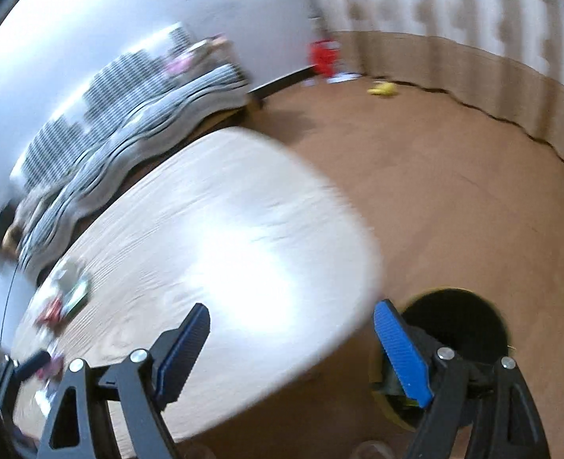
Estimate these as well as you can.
Input: Estimate the camera's range to pixel (249, 438). No need to be exact.
Output: 452 mm.
Input: Estimate the camera's range to pixel (372, 41). No need to be exact.
Output: 1302 mm.
Input: Estimate the camera's range to pixel (282, 100). No need to be exact.
Output: 1685 mm.
